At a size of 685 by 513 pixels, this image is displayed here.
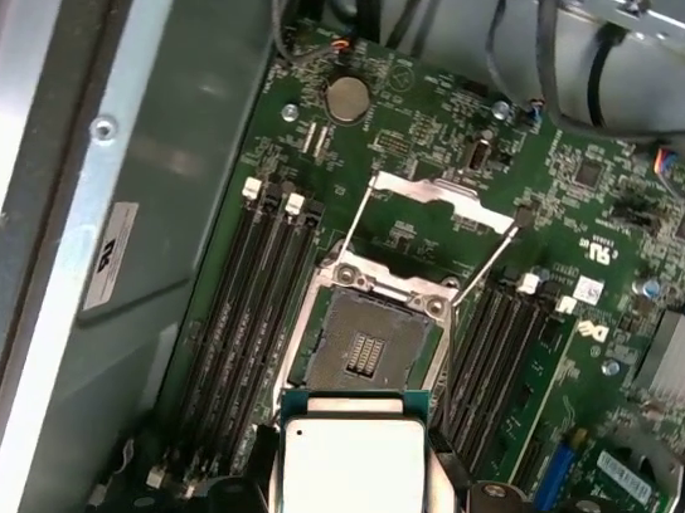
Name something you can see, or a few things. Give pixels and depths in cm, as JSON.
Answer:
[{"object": "green motherboard", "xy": [581, 181], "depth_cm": 24.9}, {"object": "faintly printed cpu", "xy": [354, 483], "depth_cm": 14.2}]

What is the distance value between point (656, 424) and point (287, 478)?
21.7 centimetres

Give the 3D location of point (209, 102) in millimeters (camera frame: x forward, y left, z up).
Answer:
(176, 47, 54)

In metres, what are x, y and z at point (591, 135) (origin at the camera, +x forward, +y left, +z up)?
(0.237, -0.116, 0.056)

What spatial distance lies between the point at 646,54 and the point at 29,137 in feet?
0.920

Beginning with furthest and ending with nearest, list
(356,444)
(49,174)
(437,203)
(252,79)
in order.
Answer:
(437,203) > (252,79) > (356,444) > (49,174)

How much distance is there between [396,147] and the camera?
24.4cm

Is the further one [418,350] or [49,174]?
[418,350]

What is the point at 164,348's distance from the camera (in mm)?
242

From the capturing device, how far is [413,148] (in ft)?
0.802

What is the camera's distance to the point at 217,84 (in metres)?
0.177

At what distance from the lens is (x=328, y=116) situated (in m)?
0.242

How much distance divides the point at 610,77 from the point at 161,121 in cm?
22.7

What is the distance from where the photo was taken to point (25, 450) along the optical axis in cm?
9.6

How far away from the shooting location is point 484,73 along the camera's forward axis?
257 mm

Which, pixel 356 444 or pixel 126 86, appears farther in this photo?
pixel 356 444

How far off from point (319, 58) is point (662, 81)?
0.174 m

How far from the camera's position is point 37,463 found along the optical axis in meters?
0.101
